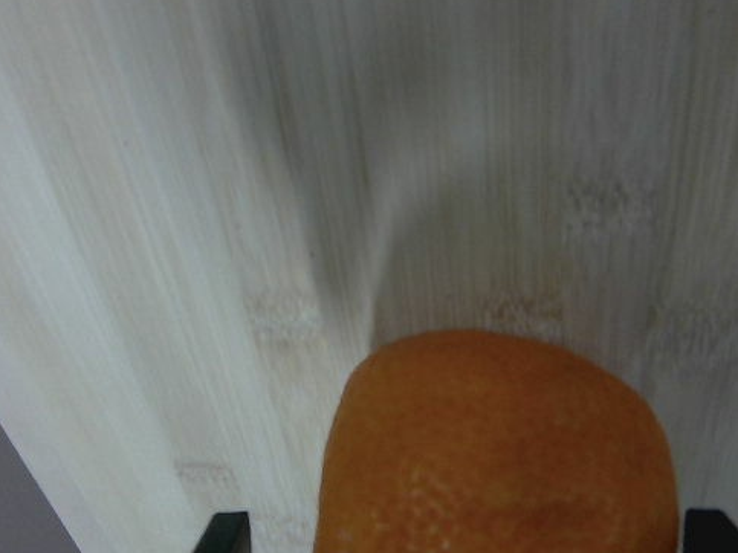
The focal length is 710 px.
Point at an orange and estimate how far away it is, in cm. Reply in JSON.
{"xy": [498, 489], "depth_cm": 11.9}
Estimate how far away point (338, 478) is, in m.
0.131
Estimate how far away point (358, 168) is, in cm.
14.7
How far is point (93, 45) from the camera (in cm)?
13.9
